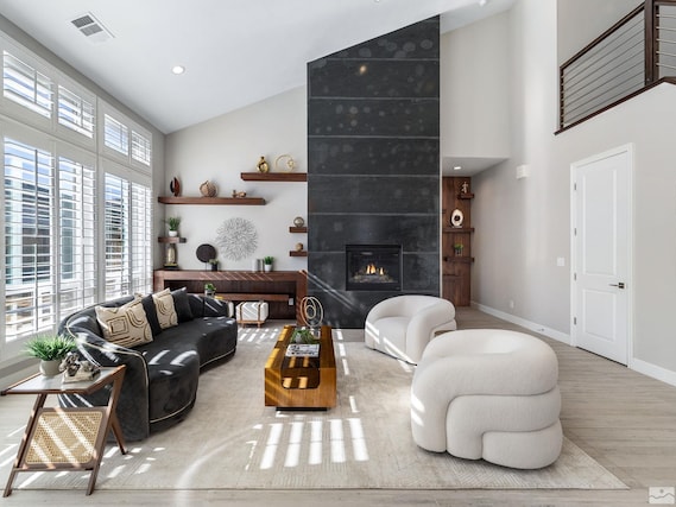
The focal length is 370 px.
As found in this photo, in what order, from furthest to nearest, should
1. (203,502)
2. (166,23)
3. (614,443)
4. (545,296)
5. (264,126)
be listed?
1. (264,126)
2. (545,296)
3. (166,23)
4. (614,443)
5. (203,502)

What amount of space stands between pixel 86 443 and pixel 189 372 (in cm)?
79

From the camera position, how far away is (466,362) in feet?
7.10

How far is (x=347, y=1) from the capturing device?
4.47 metres

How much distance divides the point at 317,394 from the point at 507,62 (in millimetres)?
6083

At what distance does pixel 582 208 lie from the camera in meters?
4.56

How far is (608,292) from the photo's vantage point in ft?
13.7

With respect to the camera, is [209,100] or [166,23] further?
[209,100]

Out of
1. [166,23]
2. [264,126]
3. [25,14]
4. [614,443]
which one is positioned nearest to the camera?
[614,443]

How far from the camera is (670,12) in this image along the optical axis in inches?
172

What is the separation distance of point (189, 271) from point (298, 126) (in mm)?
3078

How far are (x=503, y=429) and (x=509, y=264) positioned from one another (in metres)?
4.63

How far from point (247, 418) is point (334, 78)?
491 centimetres

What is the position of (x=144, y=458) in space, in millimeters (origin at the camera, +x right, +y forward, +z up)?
(-1184, 2256, -1257)

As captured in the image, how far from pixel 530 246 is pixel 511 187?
3.66 feet

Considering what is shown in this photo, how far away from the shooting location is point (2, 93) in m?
3.16

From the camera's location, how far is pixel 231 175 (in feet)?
21.1

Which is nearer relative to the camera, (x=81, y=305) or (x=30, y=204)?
(x=30, y=204)

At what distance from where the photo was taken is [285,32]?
4.70 meters

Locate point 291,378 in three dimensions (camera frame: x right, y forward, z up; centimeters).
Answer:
(-36, 287, -98)

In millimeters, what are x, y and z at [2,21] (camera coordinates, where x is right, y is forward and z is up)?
(-2906, 3210, 2011)

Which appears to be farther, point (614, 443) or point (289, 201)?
point (289, 201)

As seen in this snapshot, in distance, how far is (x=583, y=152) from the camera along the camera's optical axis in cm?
452
